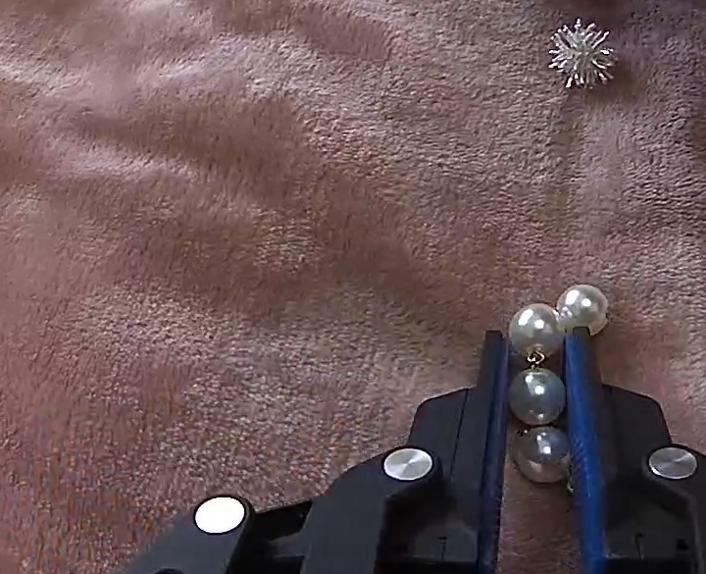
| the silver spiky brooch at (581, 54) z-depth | 153 mm. |
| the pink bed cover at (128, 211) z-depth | 136 mm. |
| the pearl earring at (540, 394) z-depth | 108 mm. |
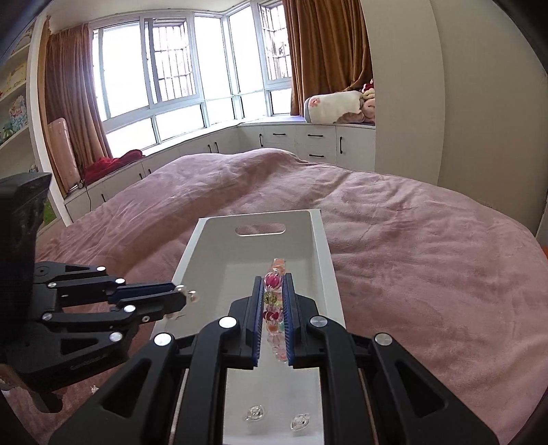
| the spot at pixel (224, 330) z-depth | 73 mm. |
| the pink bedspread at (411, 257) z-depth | 307 mm. |
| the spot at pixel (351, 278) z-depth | 306 mm. |
